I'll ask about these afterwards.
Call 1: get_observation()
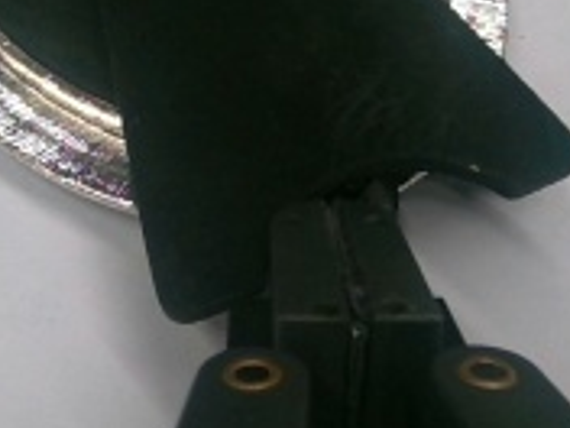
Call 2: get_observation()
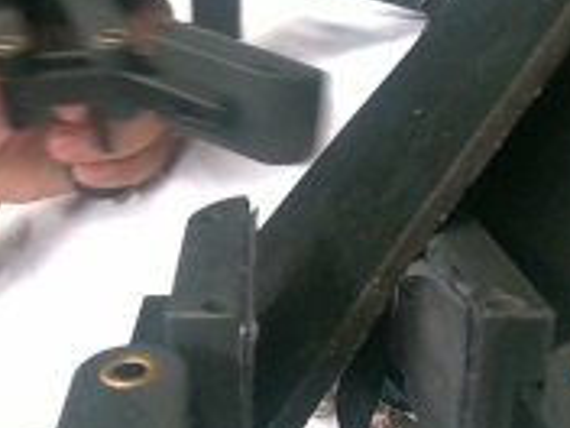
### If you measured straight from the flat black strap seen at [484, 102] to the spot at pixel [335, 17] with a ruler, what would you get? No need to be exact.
roughly 18cm

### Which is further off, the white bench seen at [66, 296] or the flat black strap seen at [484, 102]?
the white bench

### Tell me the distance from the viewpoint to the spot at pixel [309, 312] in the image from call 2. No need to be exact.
roughly 9cm

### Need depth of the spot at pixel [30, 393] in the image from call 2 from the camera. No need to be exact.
roughly 23cm

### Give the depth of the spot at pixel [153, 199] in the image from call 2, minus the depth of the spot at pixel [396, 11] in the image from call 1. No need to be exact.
13cm

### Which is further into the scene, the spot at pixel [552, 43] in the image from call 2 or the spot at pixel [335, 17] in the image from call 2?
the spot at pixel [335, 17] in the image from call 2

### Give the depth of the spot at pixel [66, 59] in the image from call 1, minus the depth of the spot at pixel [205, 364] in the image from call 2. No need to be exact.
4cm

